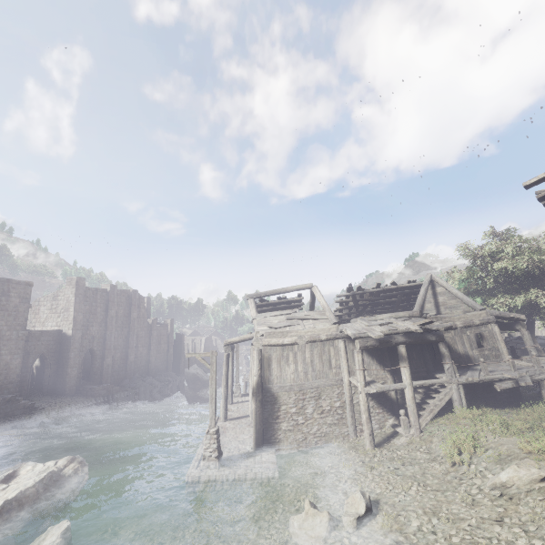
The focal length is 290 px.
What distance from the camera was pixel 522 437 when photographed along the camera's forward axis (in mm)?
10693

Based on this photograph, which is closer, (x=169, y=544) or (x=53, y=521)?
(x=169, y=544)

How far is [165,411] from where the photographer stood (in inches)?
1139

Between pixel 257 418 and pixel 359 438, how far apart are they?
553cm

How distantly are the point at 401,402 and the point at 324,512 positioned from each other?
919 centimetres

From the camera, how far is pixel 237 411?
2222 centimetres

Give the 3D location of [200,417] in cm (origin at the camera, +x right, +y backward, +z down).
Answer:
(-651, -2642, 1323)

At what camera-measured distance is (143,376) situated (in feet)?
136

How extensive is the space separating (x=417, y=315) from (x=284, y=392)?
8774mm

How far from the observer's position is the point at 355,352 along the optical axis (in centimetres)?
1459

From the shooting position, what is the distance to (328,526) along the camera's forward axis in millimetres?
8445

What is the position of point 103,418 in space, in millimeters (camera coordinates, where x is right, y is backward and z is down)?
(-14917, -25734, 13010)

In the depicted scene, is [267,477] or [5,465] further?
[5,465]

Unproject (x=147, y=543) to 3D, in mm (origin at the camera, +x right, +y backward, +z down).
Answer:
(-3969, -9257, 8678)

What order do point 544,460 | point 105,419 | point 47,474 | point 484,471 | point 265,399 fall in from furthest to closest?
1. point 105,419
2. point 265,399
3. point 47,474
4. point 484,471
5. point 544,460

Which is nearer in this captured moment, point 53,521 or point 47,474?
point 53,521

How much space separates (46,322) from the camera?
3312 centimetres

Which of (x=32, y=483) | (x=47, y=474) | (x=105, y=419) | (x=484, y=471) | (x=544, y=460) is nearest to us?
(x=544, y=460)

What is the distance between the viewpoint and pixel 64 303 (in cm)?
3302

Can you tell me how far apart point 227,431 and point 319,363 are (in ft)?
24.0

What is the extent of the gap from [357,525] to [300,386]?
783 centimetres

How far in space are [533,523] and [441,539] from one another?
218 cm

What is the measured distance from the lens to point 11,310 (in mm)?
26083
